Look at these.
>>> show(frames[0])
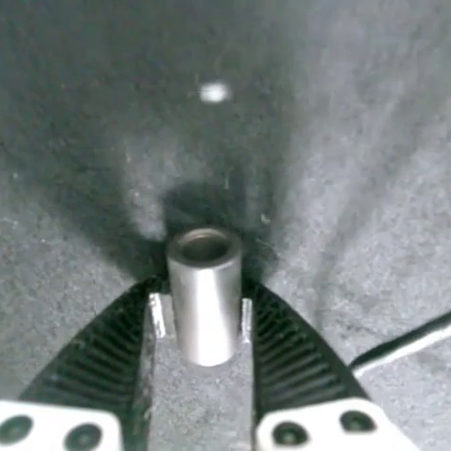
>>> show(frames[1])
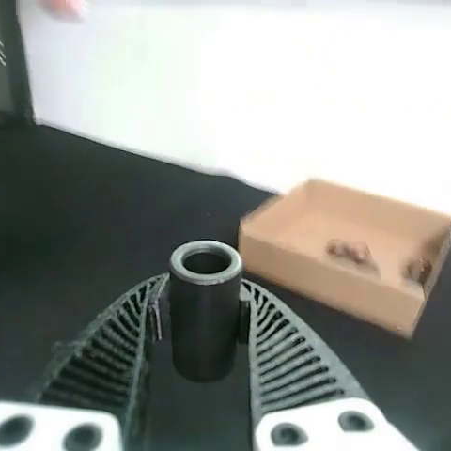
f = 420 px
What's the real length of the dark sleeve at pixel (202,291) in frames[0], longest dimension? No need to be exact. It's about 4 centimetres long.
